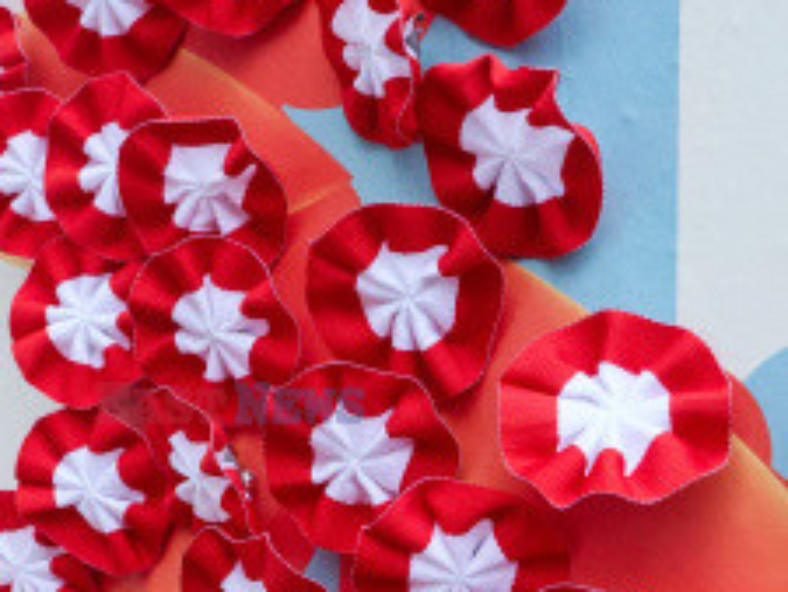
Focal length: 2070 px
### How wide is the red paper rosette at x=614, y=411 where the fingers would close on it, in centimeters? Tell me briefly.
The real-world width of the red paper rosette at x=614, y=411 is close to 6.3 cm.

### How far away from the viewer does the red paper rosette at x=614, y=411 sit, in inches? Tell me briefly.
Along the camera's viewing axis, the red paper rosette at x=614, y=411 is 22.5 in out.

